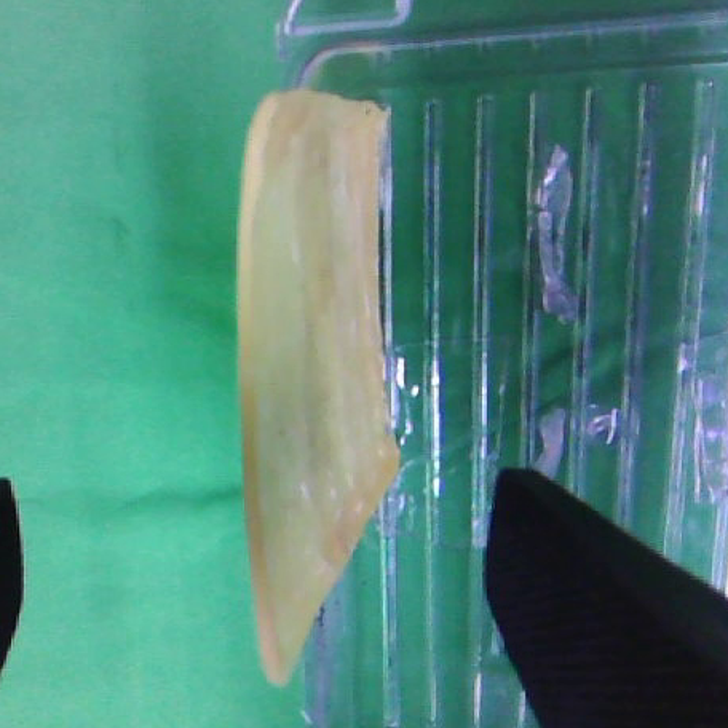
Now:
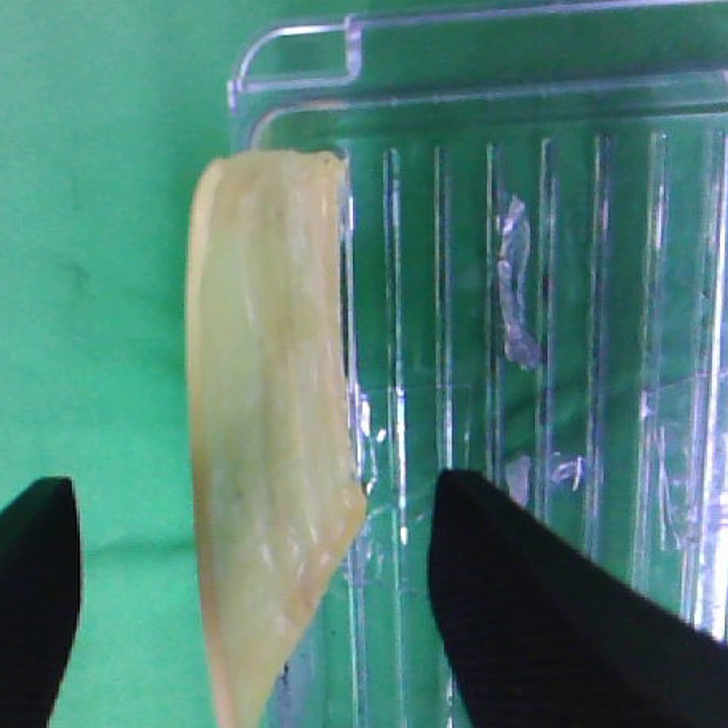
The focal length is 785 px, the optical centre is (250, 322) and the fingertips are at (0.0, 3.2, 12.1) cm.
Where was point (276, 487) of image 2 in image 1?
[317, 431]
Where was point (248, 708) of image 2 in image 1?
[288, 641]
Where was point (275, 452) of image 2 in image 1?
[316, 397]
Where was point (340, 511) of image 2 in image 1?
[375, 461]
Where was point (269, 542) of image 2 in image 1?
[309, 482]
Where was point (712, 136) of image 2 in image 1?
out of view
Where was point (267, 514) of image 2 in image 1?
[308, 456]
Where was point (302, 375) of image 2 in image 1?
[342, 325]
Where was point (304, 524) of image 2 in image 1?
[340, 470]
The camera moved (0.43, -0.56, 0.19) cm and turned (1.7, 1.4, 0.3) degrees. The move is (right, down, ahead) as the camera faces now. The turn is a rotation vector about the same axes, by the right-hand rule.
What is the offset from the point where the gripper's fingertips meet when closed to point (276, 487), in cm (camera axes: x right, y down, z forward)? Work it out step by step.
Same point in image 1: (317, 431)
Lens distortion: small
Corrected for the turn = (317, 431) rotated by (-1.7, -1.4, -0.3) degrees = (299, 454)
Disparity in y = 454 - 487 = -33 px
Pixels from centre = 454 - 322 = 132 px
Depth = (focal length · move down - pixels from centre · move ahead) / disparity = (785 · (-0.56) - 132 · 0.19) / (-33) = (-439.6 - 25.08) / (-33) = -464.68 / (-33) = 14.1 cm
Right of the camera = (x - centre x) · depth / focal length = (276 - 250) · 14.1 / 785 = 0.5 cm
Down from the camera = (y - centre y) · depth / focal length = (487 - 322) · 14.1 / 785 = 3.0 cm
Offset = (right, down, depth) - fingertips = (0.5, 3.0, 14.1) - (0.0, 3.2, 12.1) = (0.5, -0.2, 2.0) cm
Would closing now pinch that exact spot? no
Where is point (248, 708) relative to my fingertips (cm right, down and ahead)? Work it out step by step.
Same point in image 1: (288, 641)
Lens distortion: small
Corrected for the turn = (288, 641) rotated by (-1.7, -1.4, -0.3) degrees = (271, 668)
Disparity in y = 668 - 708 = -40 px
Pixels from centre = 668 - 322 = 346 px
Depth = (focal length · move down - pixels from centre · move ahead) / disparity = (785 · (-0.56) - 346 · 0.19) / (-40) = (-439.6 - 65.74) / (-40) = -505.34 / (-40) = 12.6 cm
Right of the camera = (x - centre x) · depth / focal length = (248 - 250) · 12.6 / 785 = 0.0 cm
Down from the camera = (y - centre y) · depth / focal length = (708 - 322) · 12.6 / 785 = 6.2 cm
Offset = (right, down, depth) - fingertips = (0.0, 6.2, 12.6) - (0.0, 3.2, 12.1) = (0.0, 3.0, 0.5) cm
Would closing now pinch that exact spot? no
